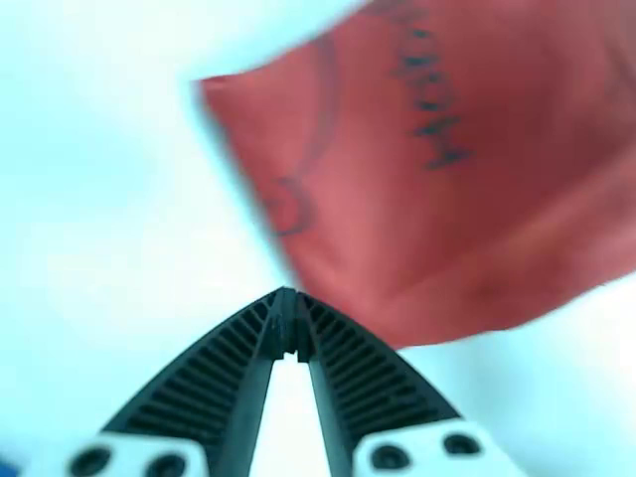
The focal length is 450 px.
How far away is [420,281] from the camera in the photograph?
211 millimetres

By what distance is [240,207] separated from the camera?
0.652ft

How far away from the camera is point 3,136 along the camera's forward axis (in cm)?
18.8

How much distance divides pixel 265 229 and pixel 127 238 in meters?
0.062

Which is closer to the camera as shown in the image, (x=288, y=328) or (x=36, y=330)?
(x=288, y=328)

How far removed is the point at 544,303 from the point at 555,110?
0.089 m

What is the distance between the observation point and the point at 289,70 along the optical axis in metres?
0.182

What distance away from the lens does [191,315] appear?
0.704 feet

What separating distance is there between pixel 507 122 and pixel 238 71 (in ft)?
0.374

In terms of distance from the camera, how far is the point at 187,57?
7.07 inches

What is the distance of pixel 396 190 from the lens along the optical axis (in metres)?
0.199

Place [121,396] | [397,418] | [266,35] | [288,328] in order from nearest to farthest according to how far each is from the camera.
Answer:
[397,418] → [288,328] → [266,35] → [121,396]

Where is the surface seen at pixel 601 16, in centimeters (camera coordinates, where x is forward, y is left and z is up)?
(17.7, -11.2, 8.8)

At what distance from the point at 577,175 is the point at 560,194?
0.010 metres

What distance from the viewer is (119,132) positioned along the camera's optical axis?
0.188 m

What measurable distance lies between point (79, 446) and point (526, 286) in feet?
0.640

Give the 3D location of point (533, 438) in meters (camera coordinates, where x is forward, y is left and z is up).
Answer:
(0.238, -0.113, -0.106)

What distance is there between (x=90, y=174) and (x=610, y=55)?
0.726ft

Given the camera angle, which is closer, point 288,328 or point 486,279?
point 288,328

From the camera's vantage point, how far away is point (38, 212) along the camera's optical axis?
0.651 ft

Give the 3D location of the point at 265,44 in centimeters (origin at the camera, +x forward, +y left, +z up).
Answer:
(17.9, 2.1, 7.7)

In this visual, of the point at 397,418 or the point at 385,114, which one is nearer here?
the point at 397,418

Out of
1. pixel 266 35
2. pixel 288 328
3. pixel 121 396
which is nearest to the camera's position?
pixel 288 328
